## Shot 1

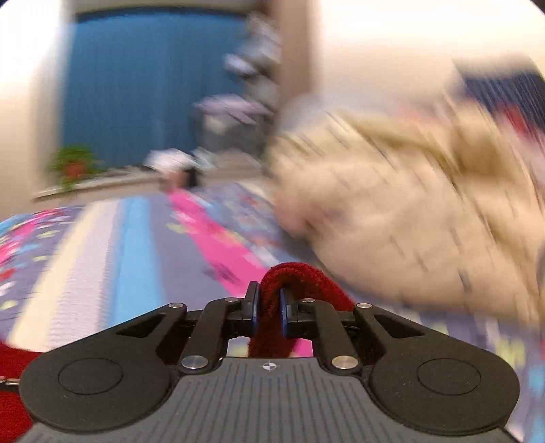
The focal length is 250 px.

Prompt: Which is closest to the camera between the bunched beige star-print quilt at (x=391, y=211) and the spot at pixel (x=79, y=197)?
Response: the bunched beige star-print quilt at (x=391, y=211)

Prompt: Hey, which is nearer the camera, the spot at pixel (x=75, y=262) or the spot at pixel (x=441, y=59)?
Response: the spot at pixel (x=75, y=262)

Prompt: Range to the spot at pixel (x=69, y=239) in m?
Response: 0.624 m

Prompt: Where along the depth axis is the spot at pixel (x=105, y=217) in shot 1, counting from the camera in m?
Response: 0.833 m

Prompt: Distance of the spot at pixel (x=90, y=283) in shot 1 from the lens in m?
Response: 0.414 m

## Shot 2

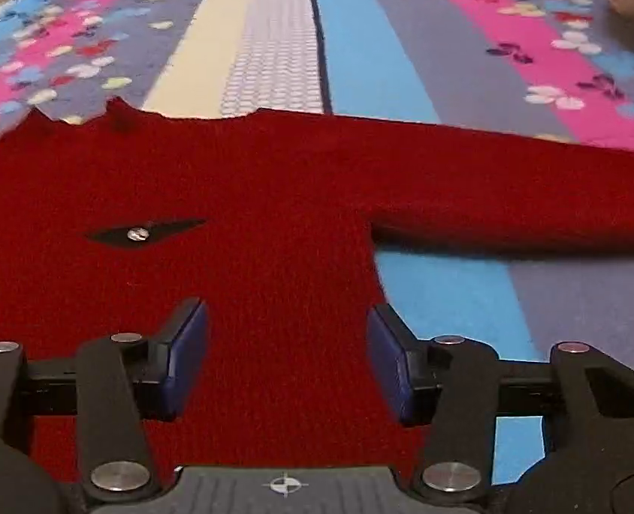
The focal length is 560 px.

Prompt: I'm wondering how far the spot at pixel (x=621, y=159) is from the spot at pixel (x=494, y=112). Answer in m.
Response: 0.147 m

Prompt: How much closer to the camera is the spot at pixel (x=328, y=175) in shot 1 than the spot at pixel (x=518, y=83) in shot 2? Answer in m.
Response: 0.099 m

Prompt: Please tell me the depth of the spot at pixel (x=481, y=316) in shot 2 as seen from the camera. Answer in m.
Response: 0.307 m

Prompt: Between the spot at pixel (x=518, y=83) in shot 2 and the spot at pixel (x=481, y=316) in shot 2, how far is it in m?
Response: 0.356 m

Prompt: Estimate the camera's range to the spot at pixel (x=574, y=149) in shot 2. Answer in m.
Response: 0.409 m

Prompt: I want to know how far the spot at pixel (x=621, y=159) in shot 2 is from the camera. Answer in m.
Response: 0.394 m

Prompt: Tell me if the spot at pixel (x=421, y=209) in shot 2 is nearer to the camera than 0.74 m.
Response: yes

